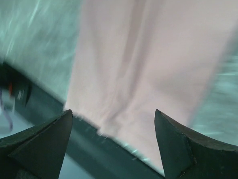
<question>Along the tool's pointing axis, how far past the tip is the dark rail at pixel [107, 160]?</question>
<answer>2.1 cm</answer>
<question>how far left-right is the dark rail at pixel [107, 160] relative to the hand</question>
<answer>left by 1.7 cm</answer>
